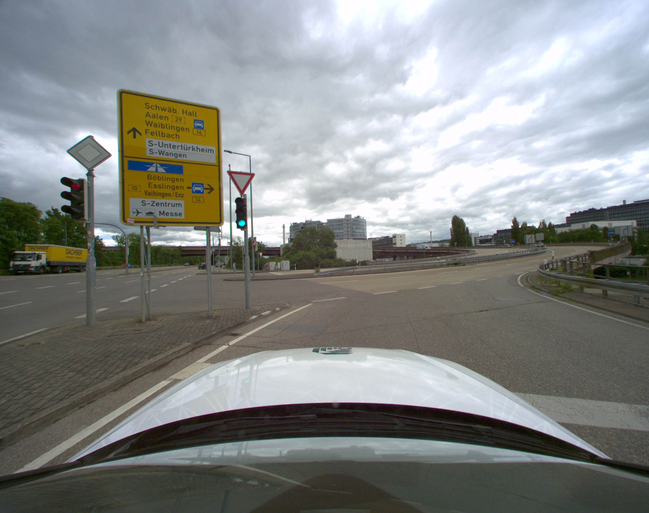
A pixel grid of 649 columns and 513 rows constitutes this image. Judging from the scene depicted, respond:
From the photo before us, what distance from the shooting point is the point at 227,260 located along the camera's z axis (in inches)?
2828

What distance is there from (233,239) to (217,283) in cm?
4258

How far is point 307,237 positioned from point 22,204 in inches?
2226

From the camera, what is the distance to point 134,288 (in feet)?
48.3

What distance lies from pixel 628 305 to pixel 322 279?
14737 mm

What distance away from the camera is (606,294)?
8227 mm

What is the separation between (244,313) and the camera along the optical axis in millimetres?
6698

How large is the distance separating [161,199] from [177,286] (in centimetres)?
1146

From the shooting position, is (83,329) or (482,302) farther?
(482,302)

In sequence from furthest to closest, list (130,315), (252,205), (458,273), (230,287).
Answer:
(252,205)
(458,273)
(230,287)
(130,315)

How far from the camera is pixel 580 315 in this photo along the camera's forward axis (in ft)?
20.3

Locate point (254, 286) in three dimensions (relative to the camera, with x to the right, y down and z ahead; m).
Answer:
(-4.55, 1.88, 14.81)

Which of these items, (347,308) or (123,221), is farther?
(347,308)

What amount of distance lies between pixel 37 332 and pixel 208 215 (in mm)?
4550

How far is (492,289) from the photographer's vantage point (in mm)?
11442

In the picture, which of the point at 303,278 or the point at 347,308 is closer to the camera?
the point at 347,308

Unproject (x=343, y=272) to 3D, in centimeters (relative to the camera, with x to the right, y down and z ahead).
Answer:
(135, 168, 2306)

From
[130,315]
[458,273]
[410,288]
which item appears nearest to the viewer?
[130,315]

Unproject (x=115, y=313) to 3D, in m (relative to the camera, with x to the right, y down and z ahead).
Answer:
(-6.83, 1.83, 7.75)

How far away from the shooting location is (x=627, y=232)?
36.7m

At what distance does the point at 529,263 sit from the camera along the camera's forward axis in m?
27.1

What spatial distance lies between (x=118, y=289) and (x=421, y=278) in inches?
759

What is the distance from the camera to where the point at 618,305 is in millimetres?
6917
